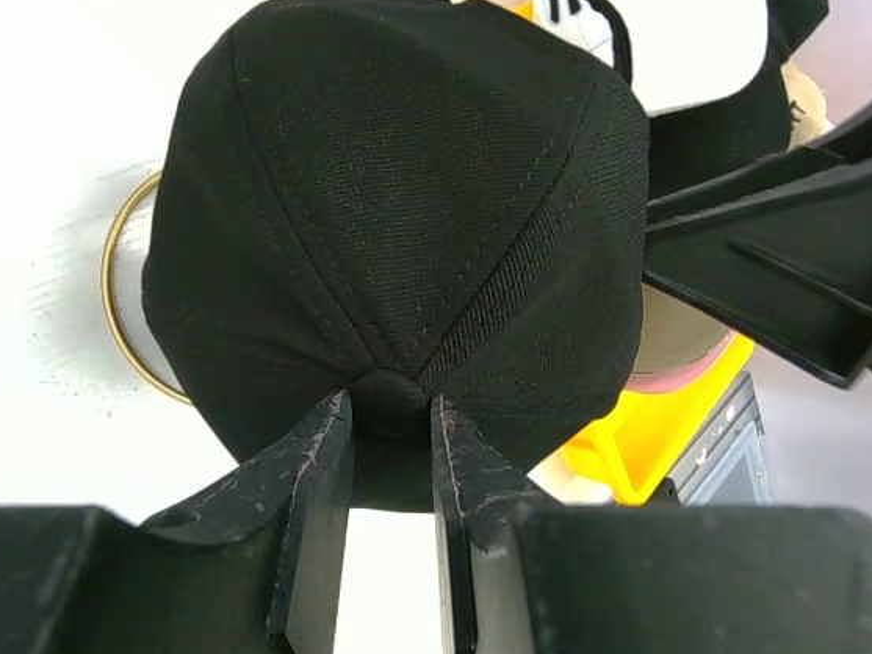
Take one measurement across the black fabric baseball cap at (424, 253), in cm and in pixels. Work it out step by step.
Actual size ~ 13.5 cm
Edges: (154, 218), (640, 282)
Apparent size = sqrt((640 - 154)**2 + (282 - 218)**2) = 490 px
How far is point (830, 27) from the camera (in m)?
0.508
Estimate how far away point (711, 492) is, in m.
0.682
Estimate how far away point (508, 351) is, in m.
0.154
